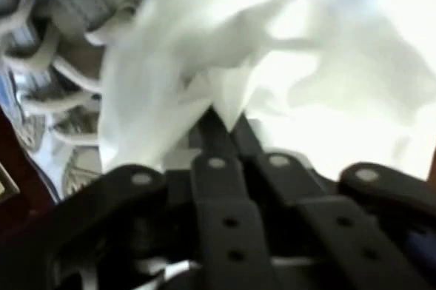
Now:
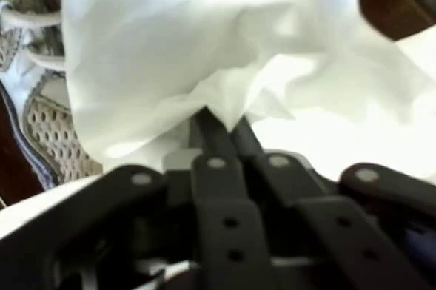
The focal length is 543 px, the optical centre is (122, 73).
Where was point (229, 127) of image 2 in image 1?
moved
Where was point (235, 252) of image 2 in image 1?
on the gripper
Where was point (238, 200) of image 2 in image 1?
on the gripper
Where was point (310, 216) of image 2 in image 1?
on the gripper
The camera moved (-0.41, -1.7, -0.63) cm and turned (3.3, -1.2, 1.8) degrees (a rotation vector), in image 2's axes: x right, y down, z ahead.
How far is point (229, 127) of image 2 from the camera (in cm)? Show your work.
Same point in image 1: it moved, so can't triangulate
Depth by eye ≈ 15.0 cm
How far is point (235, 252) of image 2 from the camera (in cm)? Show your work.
Same point in image 1: it moves with the camera, so can't triangulate
Depth by eye ≈ 8.9 cm
